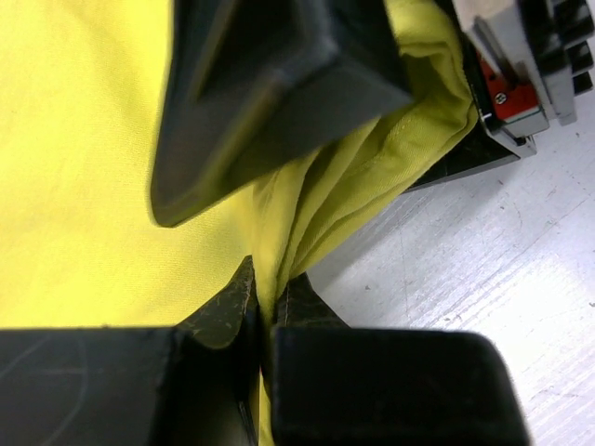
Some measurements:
Question: Tell me which of the surface at (246, 289) and the fabric located at (83, 167) sits nearer to the lens.
Options: the surface at (246, 289) | the fabric located at (83, 167)
Answer: the surface at (246, 289)

Question: Camera-to-surface at (141, 20) range?
Options: 39.5cm | 179.7cm | 84.2cm | 18.5cm
Answer: 18.5cm

Question: Could you estimate how far the surface at (568, 369) is from the camera?
Options: 29.7cm | 63.1cm | 14.0cm
Answer: 14.0cm

Question: Figure out the depth difference between the surface at (88, 41) and the closer surface at (552, 208)
Options: 4.9cm | 2.5cm
Answer: 4.9cm

Question: Depth reading at the surface at (101, 44)?
Options: 42.0cm | 19.1cm
Answer: 19.1cm

Question: How far away from the viewer does the surface at (101, 98) sit?
Options: 38.6cm | 19.1cm
Answer: 19.1cm

Question: I want to know how far the fabric located at (83, 167) is from the surface at (101, 98).
Options: 3.8cm | 1.0cm | 0.5cm | 1.9cm
Answer: 3.8cm

